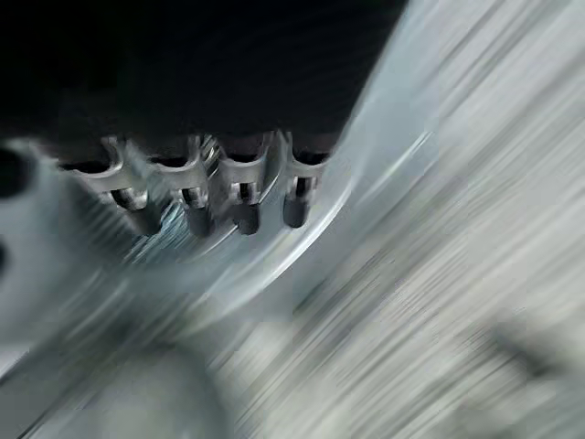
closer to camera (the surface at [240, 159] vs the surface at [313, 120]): The surface at [313, 120]
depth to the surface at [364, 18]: 1.8 inches
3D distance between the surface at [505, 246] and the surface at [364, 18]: 23.8 inches
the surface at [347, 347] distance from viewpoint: 22.8 inches
